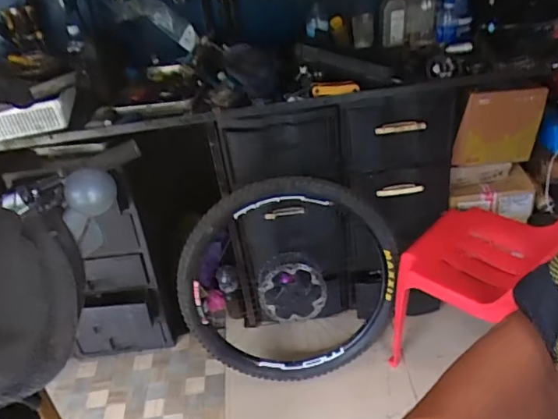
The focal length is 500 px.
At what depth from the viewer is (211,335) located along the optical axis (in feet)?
5.11

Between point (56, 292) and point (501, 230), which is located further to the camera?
point (501, 230)

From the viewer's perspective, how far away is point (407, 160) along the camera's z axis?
1.45 metres

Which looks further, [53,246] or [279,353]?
[279,353]

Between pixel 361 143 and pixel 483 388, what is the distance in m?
1.07

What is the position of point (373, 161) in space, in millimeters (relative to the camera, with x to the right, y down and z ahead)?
(270, -136, 1431)

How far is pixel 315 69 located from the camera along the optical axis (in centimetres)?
137.8

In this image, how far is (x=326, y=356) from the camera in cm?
159.1

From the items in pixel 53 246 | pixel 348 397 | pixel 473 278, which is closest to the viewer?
pixel 53 246

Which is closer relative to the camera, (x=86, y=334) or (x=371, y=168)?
(x=371, y=168)

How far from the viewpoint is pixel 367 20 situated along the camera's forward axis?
5.451 ft

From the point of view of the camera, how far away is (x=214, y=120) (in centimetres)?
133.5

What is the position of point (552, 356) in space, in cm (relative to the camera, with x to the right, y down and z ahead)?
(21.5, 11.6, 39.6)

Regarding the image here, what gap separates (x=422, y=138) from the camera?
142.5 centimetres

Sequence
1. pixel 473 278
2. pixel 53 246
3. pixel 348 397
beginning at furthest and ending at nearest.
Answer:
pixel 348 397 > pixel 473 278 > pixel 53 246

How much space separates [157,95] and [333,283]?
831mm

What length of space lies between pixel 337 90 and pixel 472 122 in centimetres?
42.3

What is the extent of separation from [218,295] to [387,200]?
2.382ft

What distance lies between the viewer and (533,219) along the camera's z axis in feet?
5.30

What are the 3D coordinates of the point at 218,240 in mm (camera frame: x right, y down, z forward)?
(-203, 104, 1684)

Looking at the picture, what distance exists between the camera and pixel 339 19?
1.62 metres

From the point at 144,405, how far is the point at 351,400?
66.1cm

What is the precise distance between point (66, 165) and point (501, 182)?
1.32 metres
